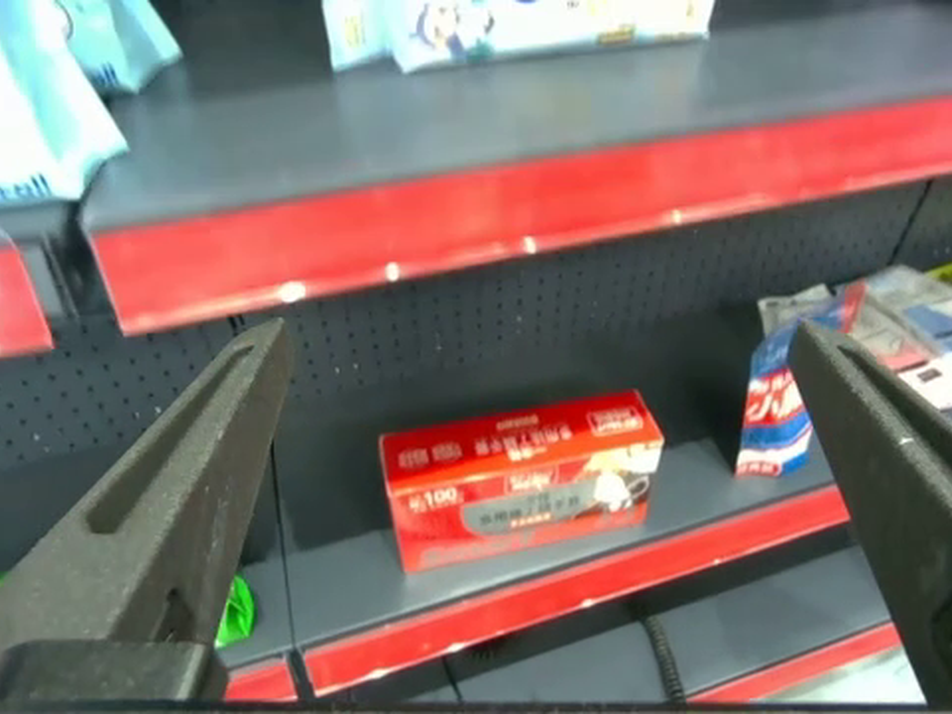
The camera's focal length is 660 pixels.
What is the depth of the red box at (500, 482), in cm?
56.5
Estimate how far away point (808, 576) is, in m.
1.012
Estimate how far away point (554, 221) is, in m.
0.317
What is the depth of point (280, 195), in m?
0.280
